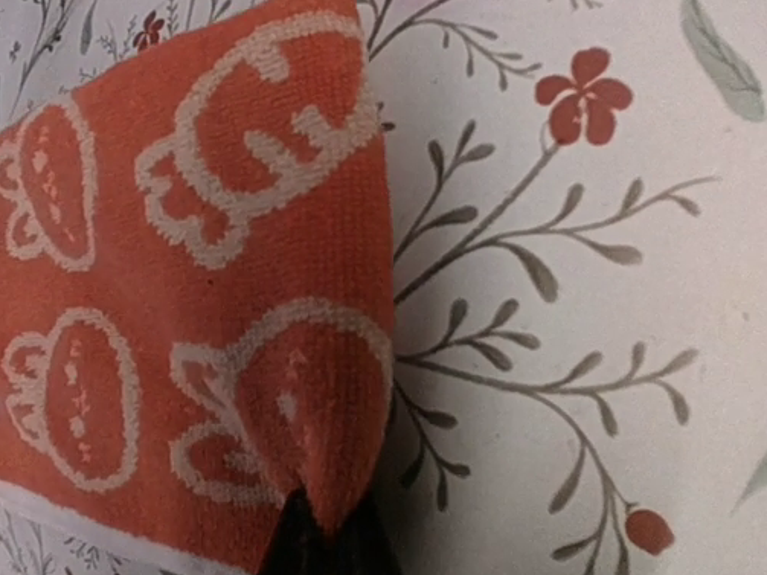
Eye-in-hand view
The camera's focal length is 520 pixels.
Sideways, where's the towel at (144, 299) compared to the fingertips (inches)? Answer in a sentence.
My estimate is 1.6 in to the left.
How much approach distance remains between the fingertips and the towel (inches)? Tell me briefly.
Looks like 1.3 in.
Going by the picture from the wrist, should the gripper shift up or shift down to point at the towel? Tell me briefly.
Up, as the camera sees it.
